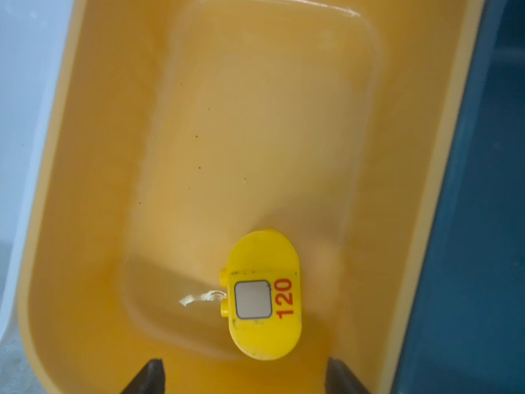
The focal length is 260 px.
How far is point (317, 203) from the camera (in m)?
0.162
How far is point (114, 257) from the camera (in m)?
0.168
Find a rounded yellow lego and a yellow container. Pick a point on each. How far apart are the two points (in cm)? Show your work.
Rounded yellow lego: pixel (260, 276), depth ≈ 13.4 cm
Yellow container: pixel (244, 113), depth ≈ 16.7 cm
Difference across the image ≈ 9.3 cm
Depth difference = 16.7 − 13.4 = 3.3 cm
Distance = √(difference across the image² + depth difference²) = √(9.3² + 3.3²) = 9.9 cm
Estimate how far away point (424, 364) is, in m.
0.154
